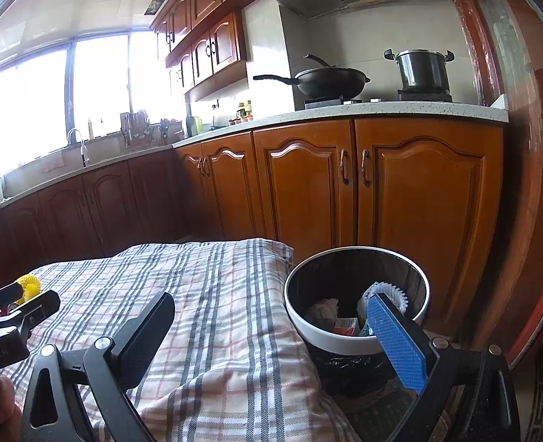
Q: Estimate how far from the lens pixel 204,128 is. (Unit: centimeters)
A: 158.4
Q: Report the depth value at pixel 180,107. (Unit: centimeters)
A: 211.1
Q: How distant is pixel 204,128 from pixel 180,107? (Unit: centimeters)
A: 86.4
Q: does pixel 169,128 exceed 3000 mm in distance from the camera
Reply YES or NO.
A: NO
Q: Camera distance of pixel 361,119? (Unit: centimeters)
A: 59.9
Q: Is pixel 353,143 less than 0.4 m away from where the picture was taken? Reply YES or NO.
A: NO
